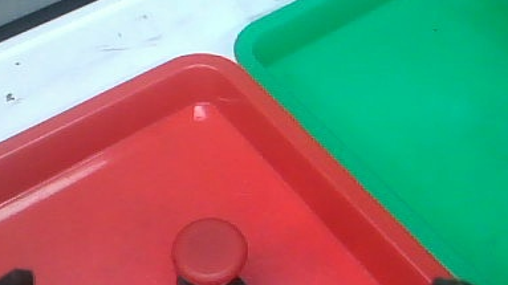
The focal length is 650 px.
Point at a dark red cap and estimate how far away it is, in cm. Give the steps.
Location: (210, 248)
Edge pixels: (177, 236), (241, 268)
Span in pixels = √((241 − 177)² + (268 − 236)²) = 72 px
Physical span ≈ 3.6 cm
Distance from the camera = focal length × physical span / span in pixels = 650 × 3.6 / 72 = 32.5 cm
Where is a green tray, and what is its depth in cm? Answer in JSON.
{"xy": [484, 98], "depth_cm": 48.2}
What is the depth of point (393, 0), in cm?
55.2
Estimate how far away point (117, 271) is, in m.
0.40
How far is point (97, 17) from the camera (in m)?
0.55
